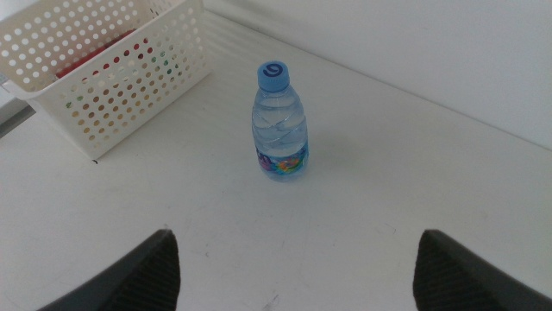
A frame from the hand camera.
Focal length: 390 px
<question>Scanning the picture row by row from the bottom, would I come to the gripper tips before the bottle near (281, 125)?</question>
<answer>Yes.</answer>
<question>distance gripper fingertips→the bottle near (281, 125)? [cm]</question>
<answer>About 30.5 centimeters.</answer>
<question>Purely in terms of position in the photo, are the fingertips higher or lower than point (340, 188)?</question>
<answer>Lower.</answer>
